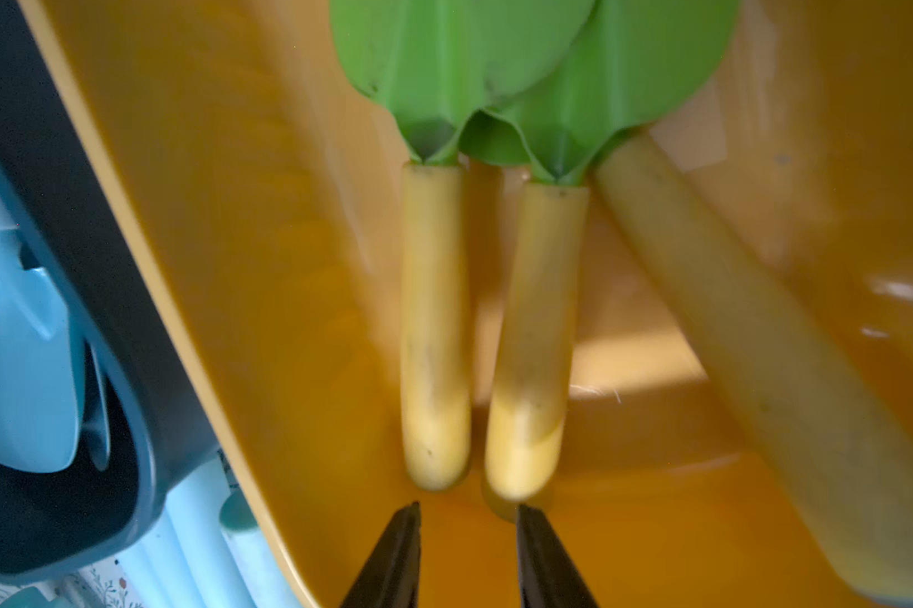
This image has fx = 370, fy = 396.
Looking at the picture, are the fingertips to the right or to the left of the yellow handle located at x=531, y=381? left
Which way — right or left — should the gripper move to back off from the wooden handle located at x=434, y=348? right
